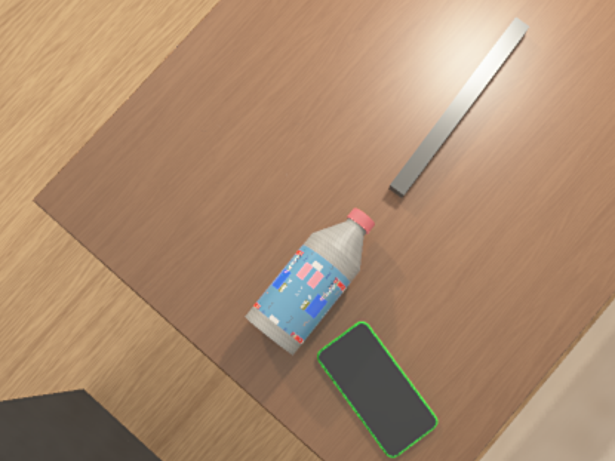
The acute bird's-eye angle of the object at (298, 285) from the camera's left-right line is 51°.
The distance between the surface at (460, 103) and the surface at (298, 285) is 28.8 cm.
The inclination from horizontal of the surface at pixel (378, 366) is 0°.
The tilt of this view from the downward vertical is 10°.
